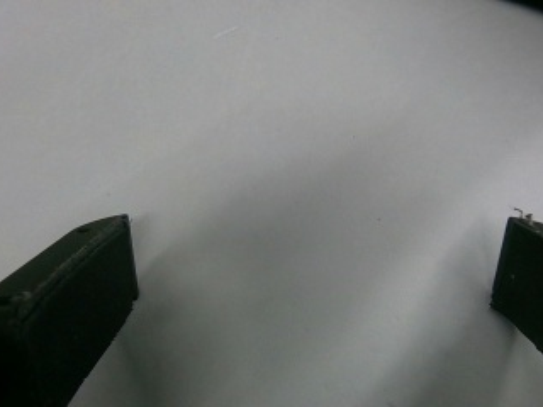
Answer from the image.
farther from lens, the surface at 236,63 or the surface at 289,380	the surface at 236,63
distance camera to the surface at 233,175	118 millimeters
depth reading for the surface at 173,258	108 millimeters
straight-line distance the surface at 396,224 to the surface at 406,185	14 millimeters
